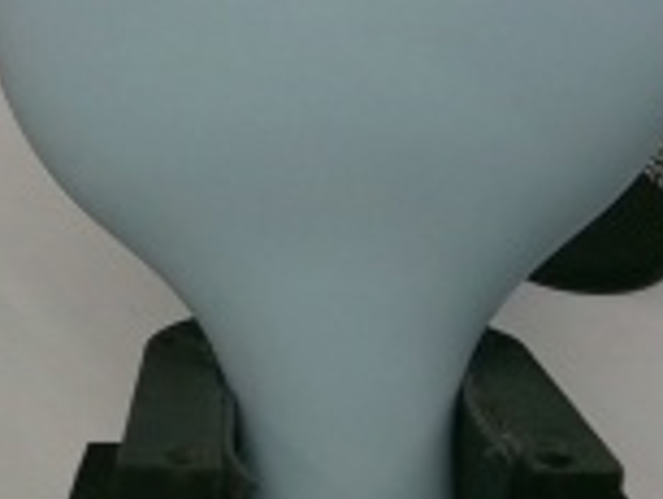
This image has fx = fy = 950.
Input: Is the camera closer to the point at x=348, y=436 than to the point at x=522, y=327?
Output: yes
Input: How far into the scene is the point at x=171, y=357, counting from the camera? Tell me briefly.
Output: 96mm.
Input: I need to know: is the point at x=166, y=353 over 80mm from the camera?
Output: yes
Input: Need depth of the point at x=591, y=67 from the camera. Tell me briefly.
Output: Looks like 87mm.
Input: What's the distance from my viewpoint to the point at x=123, y=41? Tell me briefly.
Output: It's roughly 84mm from the lens.
Input: Estimate the camera's range to the point at x=422, y=19. Tell me briefly.
Output: Estimated at 83mm.
Input: I'd like to know the distance between the point at x=422, y=19 and the point at x=123, y=41. Tell me briefly.
Output: Straight line: 26mm.
